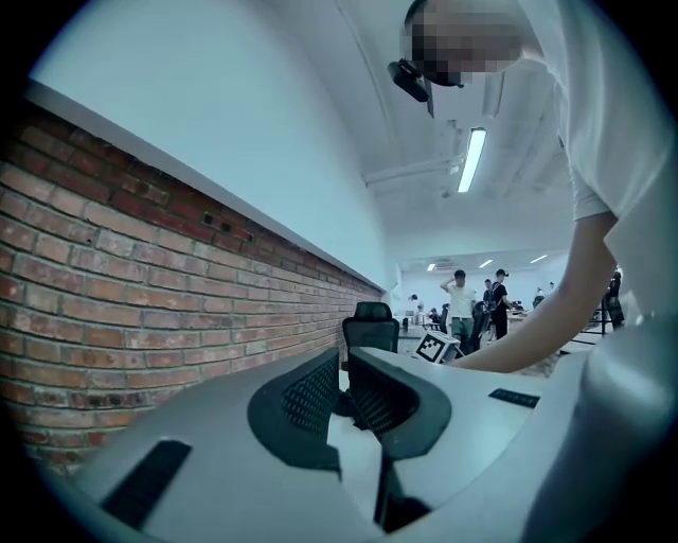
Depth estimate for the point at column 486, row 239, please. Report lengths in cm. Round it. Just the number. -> 269
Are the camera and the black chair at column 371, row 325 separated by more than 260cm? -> No
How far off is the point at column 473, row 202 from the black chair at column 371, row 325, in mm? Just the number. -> 3684
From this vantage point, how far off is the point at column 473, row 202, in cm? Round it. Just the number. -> 283
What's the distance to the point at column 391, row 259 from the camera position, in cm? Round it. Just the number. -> 341
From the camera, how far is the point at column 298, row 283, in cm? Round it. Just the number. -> 90
